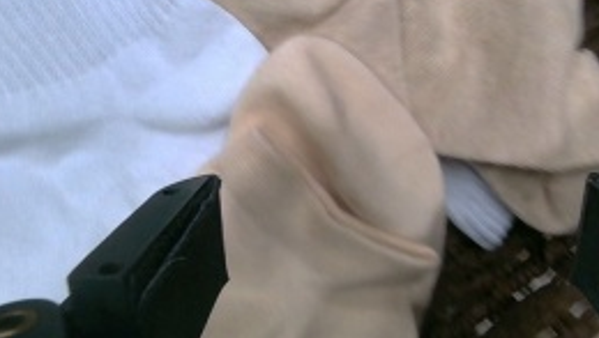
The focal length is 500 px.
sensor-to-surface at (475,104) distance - 15.4cm
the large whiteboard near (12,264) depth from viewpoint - large whiteboard not visible
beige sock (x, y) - (349,242)
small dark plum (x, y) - not in view
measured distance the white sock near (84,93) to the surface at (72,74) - 0.6cm
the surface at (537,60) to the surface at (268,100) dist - 8.2cm
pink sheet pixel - pink sheet not visible
